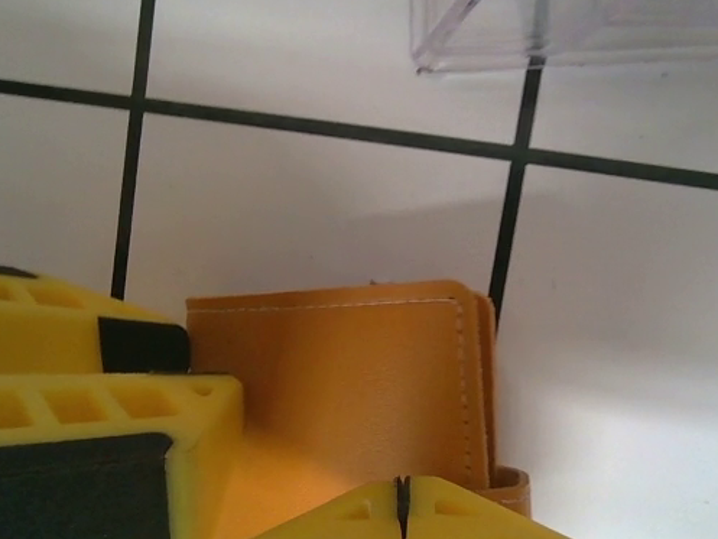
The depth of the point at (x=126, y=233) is 6.2 inches.
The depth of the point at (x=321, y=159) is 5.8 inches.
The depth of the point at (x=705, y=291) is 5.1 inches.
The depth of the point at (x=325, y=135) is 5.8 inches.
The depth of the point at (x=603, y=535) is 5.3 inches.
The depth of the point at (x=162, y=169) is 6.1 inches.
